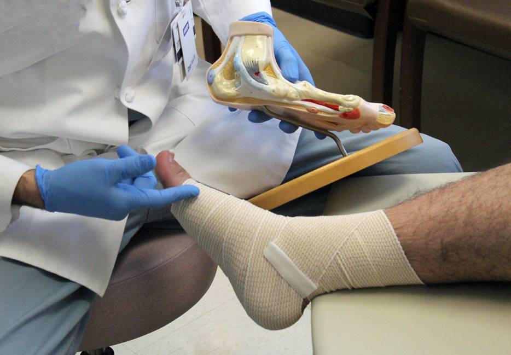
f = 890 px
The depth of the blue latex glove seen at 106,187 is one hundred seven centimetres.
